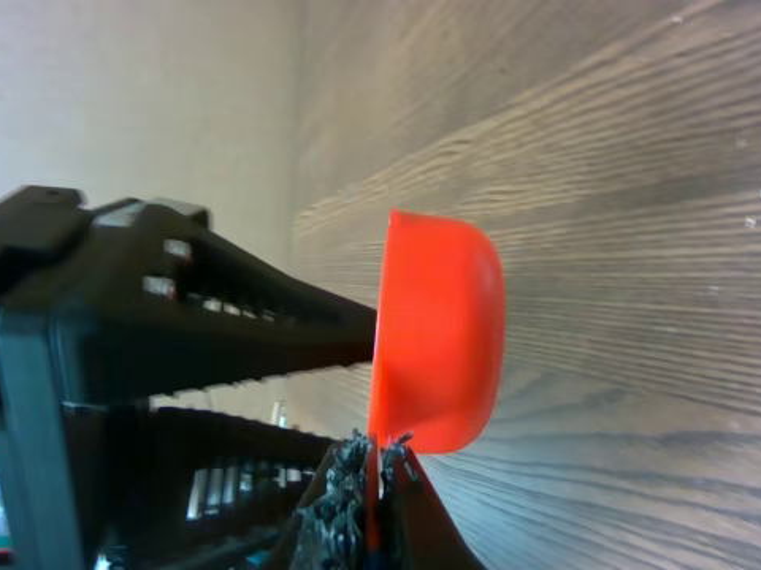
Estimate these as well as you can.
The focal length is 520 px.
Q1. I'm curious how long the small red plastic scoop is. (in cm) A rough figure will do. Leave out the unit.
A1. 6

